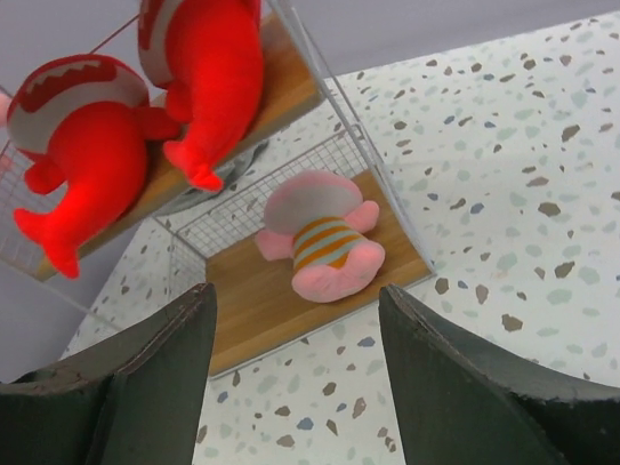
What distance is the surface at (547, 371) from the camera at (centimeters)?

7.8 centimeters

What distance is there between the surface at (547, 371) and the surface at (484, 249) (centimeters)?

40.8 centimeters

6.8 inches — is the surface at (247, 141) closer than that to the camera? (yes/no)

no

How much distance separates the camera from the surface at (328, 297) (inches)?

18.4 inches

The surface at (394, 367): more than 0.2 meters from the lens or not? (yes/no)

no

